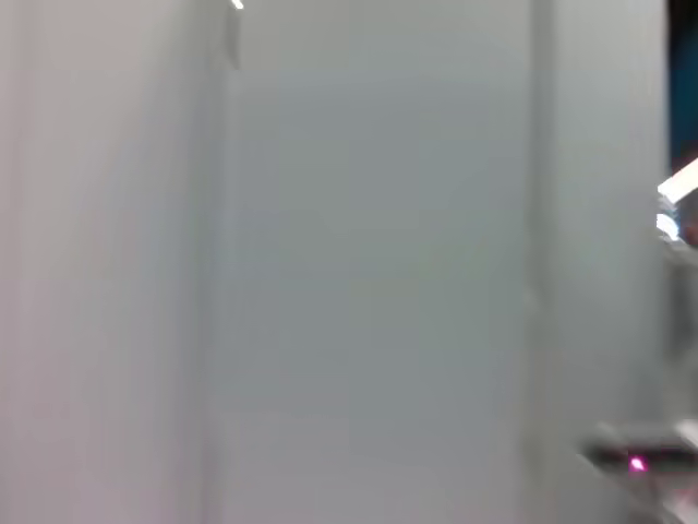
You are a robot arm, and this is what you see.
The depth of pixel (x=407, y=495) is thirty-two inches.
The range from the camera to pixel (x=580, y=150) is thirty-two inches.
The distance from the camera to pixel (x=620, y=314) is thirty-two inches.
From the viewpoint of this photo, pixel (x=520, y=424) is thirty-two inches away.
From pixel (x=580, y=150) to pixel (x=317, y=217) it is thirteen inches.
